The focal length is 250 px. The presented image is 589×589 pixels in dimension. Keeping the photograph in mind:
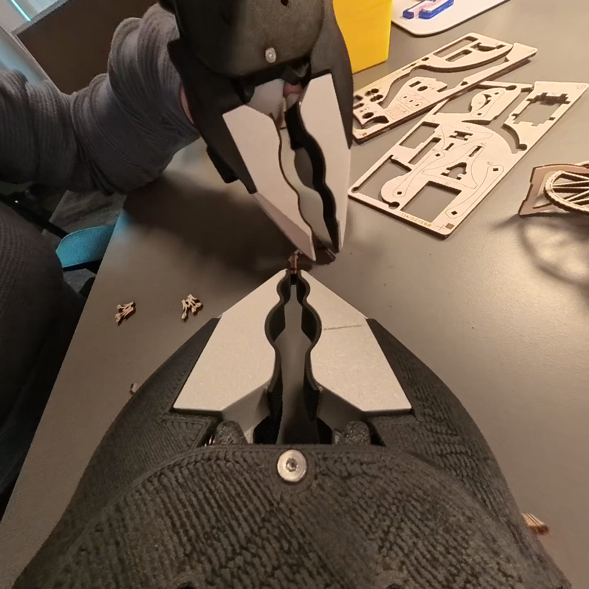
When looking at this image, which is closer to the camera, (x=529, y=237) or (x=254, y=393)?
(x=254, y=393)

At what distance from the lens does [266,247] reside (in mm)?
215

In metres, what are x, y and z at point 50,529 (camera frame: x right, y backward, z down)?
(-0.156, -0.157, 0.149)

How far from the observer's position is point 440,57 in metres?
0.267

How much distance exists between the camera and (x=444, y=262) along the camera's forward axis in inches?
6.28

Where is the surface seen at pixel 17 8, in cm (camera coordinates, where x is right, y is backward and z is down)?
(-209.7, -187.1, -216.9)

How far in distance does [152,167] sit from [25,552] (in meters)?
0.332

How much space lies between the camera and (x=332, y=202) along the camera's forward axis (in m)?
0.164

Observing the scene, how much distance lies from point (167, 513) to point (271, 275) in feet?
0.540

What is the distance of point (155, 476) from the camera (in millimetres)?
49

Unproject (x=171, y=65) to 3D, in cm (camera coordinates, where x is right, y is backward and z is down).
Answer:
(-8.4, -16.9, -15.6)

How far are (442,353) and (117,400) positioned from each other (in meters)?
0.228

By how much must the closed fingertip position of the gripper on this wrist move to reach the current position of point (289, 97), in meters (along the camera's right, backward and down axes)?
(-0.003, -0.003, -0.111)

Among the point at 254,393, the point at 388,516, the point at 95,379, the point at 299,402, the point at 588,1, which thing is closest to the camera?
the point at 388,516

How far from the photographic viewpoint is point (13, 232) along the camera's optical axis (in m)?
0.247

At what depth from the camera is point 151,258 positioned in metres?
0.260

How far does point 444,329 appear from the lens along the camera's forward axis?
0.463ft

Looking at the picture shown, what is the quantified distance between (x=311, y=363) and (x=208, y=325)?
42 millimetres

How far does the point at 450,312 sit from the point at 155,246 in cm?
27.9

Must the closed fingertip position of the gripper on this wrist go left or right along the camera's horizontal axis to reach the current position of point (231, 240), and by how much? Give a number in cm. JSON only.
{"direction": "left", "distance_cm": 5.9}

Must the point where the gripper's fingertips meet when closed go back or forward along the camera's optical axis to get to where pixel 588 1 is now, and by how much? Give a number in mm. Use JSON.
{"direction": "forward", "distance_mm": 80}

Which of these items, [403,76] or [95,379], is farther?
[403,76]

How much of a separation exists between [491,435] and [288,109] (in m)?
0.205

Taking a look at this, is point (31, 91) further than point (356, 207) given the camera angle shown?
Yes

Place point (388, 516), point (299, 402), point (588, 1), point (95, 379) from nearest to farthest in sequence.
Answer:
1. point (388, 516)
2. point (299, 402)
3. point (95, 379)
4. point (588, 1)

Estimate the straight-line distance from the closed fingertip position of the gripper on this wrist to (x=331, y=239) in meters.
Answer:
0.050

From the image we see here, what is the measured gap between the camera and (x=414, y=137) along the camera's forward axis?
0.729ft
